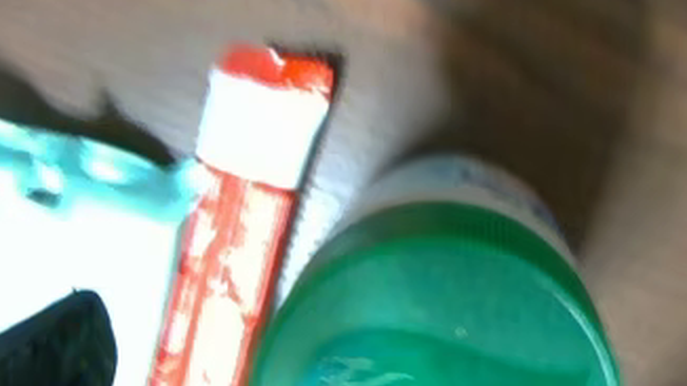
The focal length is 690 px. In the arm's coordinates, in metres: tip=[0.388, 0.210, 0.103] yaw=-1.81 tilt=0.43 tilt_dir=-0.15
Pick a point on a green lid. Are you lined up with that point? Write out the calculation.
Green lid: at (435, 370)
Going straight down, the gripper lands at: (448, 301)
Error right in the image ≈ -0.002 m
Error up in the image ≈ -0.011 m
Image right, in the arm's axes = (cos(yaw), sin(yaw)) = (cos(-1.81), sin(-1.81)) = (-0.237, -0.972)
Image up, in the arm's axes = (-sin(yaw), cos(yaw)) = (0.972, -0.237)
Move = error right × image right + error up × image up = -0.002 × (-0.237, -0.972) + (-0.011) × (0.972, -0.237) = (-0.010, 0.005) m
Target = tip + move = (0.388, 0.210) + (-0.010, 0.005) = (0.378, 0.215) m
Length of the move = √((-0.010)² + 0.005²) = 0.011 m
Lined up (within 0.02 m)? 0.011 < 0.02, so yes
